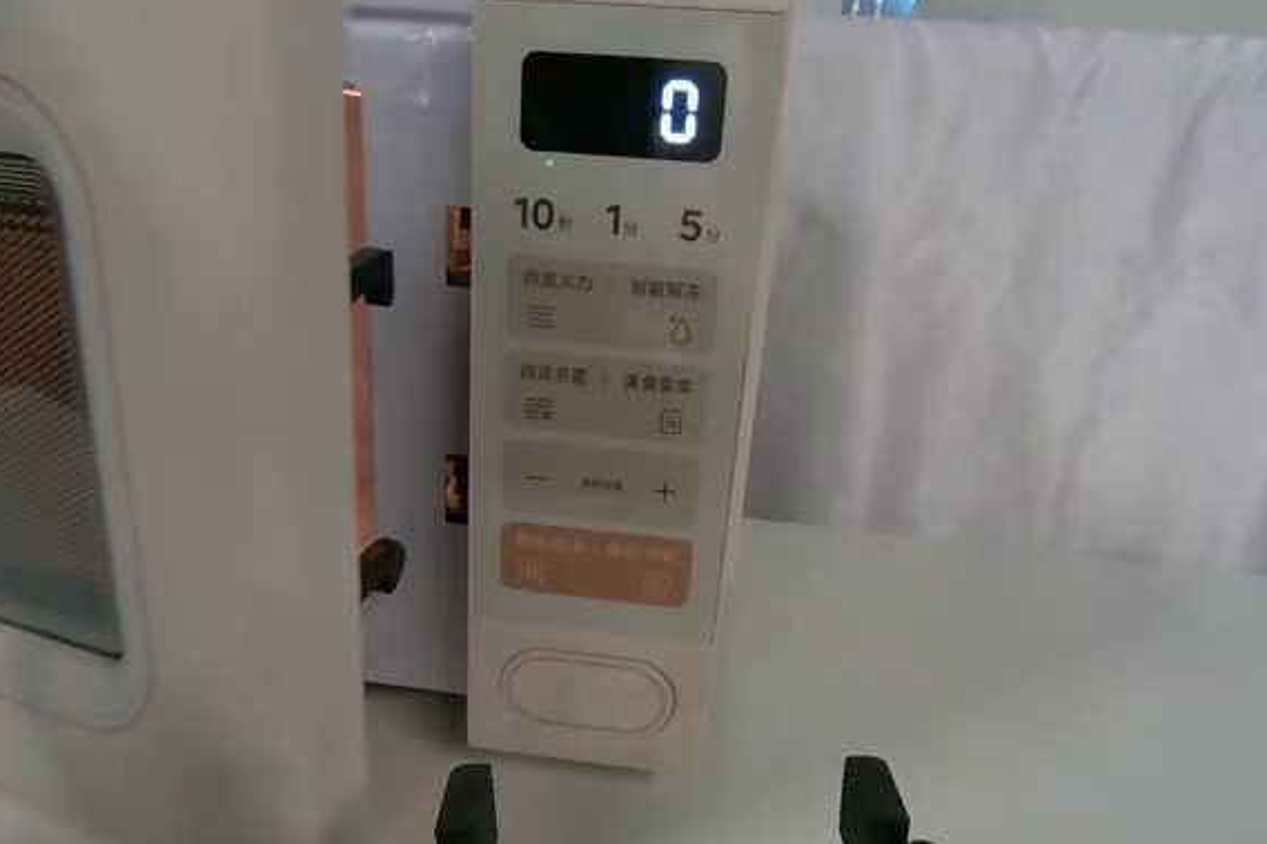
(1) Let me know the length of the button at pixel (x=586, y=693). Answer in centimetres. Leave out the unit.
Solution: 5.6
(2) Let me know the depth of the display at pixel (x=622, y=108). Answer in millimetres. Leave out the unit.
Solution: 224
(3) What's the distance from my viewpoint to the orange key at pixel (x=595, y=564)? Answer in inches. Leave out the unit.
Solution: 10.6
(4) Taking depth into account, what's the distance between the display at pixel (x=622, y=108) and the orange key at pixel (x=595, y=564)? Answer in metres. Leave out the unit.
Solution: 0.129
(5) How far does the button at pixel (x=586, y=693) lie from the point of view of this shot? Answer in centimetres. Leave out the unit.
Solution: 28.6
